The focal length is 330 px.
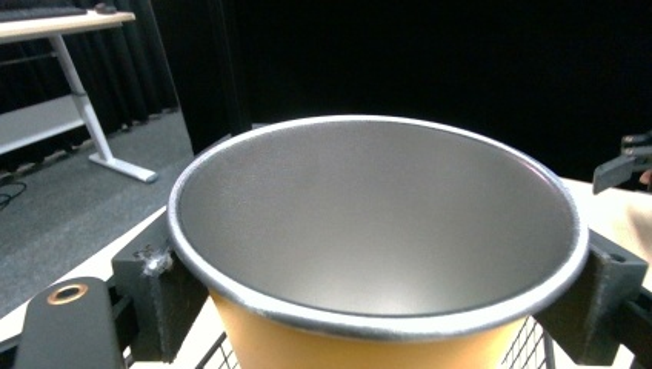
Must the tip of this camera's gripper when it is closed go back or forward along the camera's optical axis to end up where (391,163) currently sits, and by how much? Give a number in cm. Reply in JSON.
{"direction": "back", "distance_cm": 2.3}

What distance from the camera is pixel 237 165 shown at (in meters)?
0.076

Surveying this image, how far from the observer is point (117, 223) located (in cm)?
140.2

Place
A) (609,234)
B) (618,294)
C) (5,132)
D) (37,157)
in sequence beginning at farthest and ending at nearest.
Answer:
(37,157) → (5,132) → (609,234) → (618,294)

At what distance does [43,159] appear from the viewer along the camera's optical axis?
1.922 m

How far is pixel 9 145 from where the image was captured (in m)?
1.484

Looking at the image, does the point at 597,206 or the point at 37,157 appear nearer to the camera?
the point at 597,206

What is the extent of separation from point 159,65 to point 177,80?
1.208 meters

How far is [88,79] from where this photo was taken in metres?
1.936

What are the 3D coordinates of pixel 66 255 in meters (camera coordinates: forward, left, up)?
(1.244, 0.975, -0.268)

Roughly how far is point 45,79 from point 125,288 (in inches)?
85.40

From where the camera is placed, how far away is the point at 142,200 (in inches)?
60.59

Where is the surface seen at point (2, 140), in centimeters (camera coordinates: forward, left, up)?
(145.8, 142.3, 19.4)

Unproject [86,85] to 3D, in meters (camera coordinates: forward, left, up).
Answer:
(1.941, 1.403, 0.583)

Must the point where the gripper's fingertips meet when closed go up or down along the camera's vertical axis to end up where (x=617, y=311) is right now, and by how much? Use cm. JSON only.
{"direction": "down", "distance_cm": 1.8}

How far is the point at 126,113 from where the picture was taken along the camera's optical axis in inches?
86.86

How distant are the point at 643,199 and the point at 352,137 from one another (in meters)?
0.457

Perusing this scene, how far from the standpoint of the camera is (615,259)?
6.4cm

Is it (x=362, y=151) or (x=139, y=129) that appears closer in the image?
(x=362, y=151)

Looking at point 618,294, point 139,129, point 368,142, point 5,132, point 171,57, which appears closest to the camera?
point 618,294

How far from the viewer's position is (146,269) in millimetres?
62

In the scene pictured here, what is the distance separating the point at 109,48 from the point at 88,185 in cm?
89.3

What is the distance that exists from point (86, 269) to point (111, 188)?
1.560 meters

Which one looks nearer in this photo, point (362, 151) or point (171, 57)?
point (362, 151)

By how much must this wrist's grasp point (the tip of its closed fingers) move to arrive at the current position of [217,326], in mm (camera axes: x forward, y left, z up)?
(146, 94, -104)

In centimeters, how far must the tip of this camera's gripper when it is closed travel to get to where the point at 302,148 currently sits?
3.5

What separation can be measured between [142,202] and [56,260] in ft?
1.288
